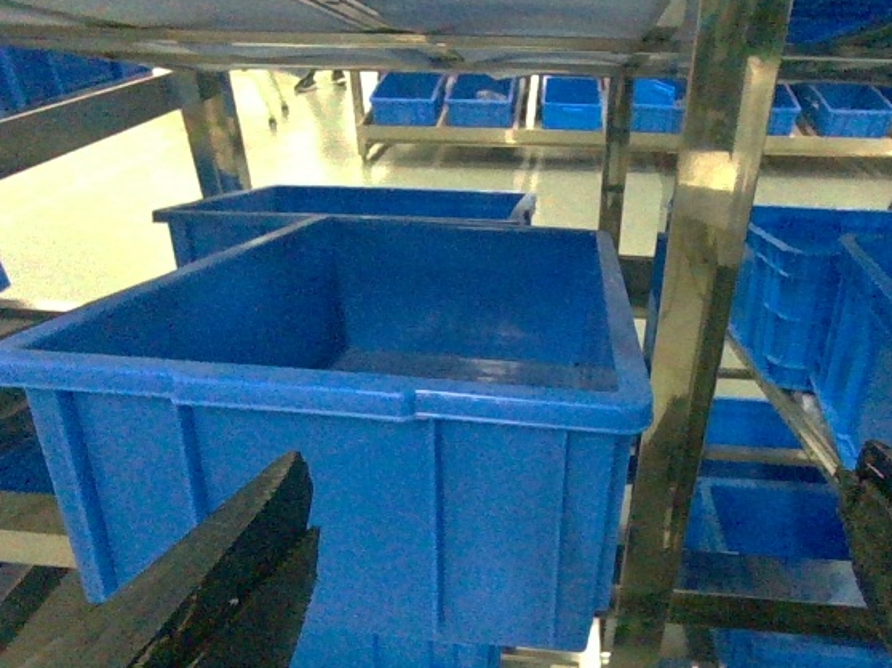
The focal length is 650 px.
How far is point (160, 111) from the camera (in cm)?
96.6
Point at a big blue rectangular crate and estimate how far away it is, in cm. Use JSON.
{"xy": [344, 413], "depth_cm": 31.6}
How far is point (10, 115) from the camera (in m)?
0.756
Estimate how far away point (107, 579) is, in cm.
38.7
